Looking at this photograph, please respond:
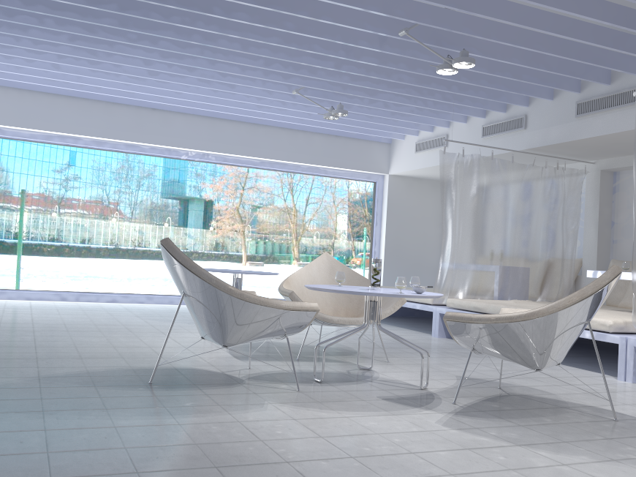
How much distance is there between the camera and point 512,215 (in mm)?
6908

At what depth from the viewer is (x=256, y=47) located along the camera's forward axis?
5654mm

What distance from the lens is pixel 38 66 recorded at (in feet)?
21.4

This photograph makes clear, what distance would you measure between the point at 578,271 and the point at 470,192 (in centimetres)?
181

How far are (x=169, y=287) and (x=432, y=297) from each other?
6.94 metres

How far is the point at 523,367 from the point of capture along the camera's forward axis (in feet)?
15.7

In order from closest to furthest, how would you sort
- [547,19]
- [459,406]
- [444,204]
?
[459,406] → [547,19] → [444,204]

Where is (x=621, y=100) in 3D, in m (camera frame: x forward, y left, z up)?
(5.84, -2.71, 1.23)

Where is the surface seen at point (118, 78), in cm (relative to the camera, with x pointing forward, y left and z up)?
(685, 213, 170)

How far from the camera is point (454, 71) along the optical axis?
5167mm

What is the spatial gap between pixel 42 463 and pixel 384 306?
118 inches

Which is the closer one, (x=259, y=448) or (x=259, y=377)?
(x=259, y=448)

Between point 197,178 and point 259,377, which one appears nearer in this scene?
point 259,377

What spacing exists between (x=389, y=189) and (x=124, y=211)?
13.0ft

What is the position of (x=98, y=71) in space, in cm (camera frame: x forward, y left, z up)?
(677, 232, 176)

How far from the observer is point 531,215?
695 cm

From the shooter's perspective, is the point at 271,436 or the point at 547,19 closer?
the point at 271,436

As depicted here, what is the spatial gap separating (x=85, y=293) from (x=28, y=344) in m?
3.63

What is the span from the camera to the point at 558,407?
3440mm

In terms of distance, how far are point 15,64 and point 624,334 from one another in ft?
19.7

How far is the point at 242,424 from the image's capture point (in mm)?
2655

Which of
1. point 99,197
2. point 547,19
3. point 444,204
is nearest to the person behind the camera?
point 547,19

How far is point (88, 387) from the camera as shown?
315 cm
